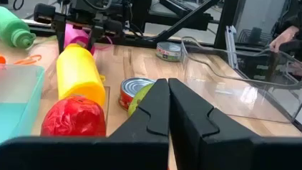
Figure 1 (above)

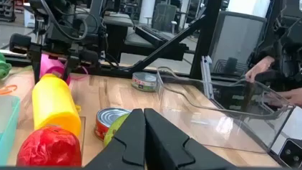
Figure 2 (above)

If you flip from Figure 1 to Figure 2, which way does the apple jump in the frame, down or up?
down

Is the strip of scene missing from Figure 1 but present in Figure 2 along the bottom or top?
top

